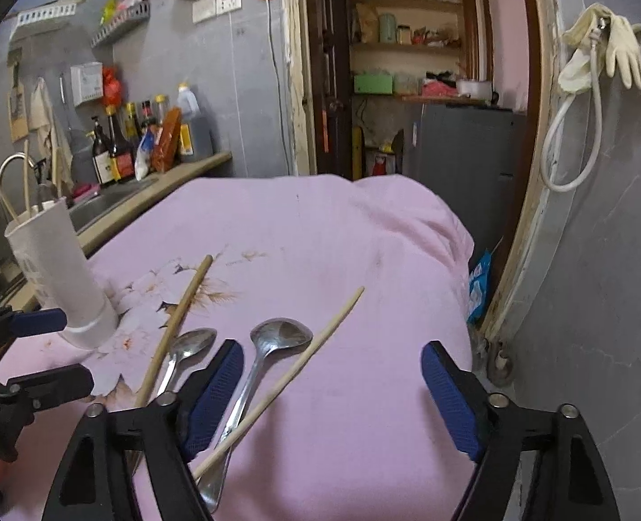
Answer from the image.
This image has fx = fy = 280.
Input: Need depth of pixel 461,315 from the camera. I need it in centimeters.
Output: Approx. 20.0 cm
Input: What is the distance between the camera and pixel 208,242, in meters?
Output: Approx. 0.314 m
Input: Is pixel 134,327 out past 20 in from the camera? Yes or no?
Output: No
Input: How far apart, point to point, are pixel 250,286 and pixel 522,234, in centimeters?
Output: Approx. 86.0 cm
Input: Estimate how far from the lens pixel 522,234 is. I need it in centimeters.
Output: Approx. 71.3 cm
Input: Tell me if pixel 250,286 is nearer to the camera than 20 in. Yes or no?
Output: Yes
